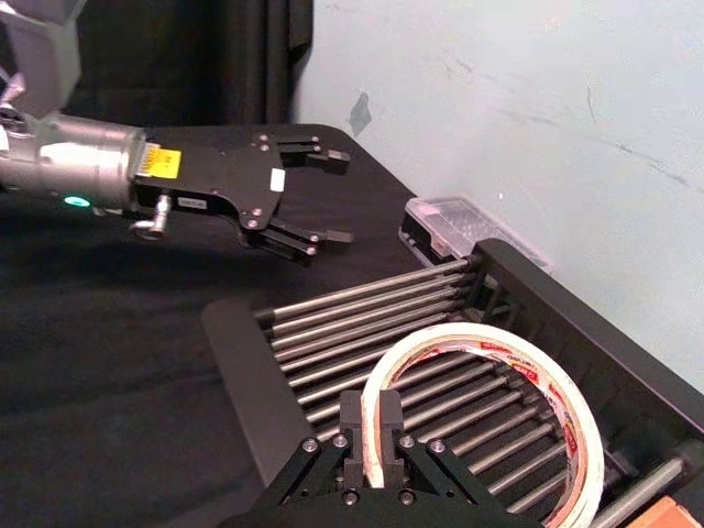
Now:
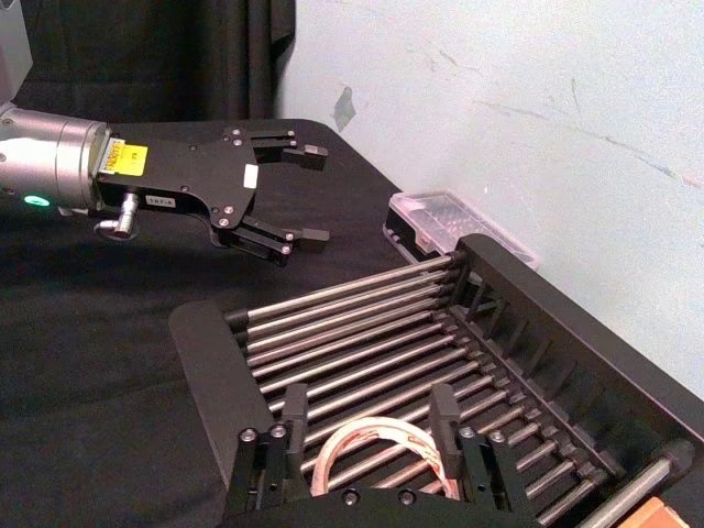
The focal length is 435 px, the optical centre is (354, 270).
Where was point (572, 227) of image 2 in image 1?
[586, 233]
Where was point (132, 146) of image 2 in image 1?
[166, 151]
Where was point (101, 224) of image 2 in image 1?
[137, 224]
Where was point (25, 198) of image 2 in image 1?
[66, 199]
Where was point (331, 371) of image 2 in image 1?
[354, 368]
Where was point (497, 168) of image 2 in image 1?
[512, 175]
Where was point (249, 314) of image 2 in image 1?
[275, 312]
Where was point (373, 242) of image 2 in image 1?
[389, 245]
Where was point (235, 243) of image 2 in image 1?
[262, 244]
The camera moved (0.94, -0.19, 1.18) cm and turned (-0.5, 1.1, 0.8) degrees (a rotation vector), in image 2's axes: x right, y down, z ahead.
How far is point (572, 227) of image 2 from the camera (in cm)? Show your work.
Match in image 1: (586, 233)
Lens distortion: small
With the camera's turn undone = (586, 233) rotated by (0.5, -1.1, -0.8) degrees = (575, 226)
Shift in x = 575 - 572 = 3 px, too small to triangulate
Depth ≈ 39.6 cm
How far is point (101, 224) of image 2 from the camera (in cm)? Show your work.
Match in image 1: (137, 224)
Lens distortion: small
With the camera's turn undone = (137, 224) rotated by (0.5, -1.1, -0.8) degrees = (126, 223)
Shift in x = 126 - 101 = 25 px
Pixels from centre = 126 - 354 = -228 px
Depth = (focal length × move right - pixels from centre × move ahead) / shift = (435 × 0.94 - (-228) × 1.18) / 25 = (408.9 - (-269.04)) / 25 = 677.94 / 25 = 27.1 cm
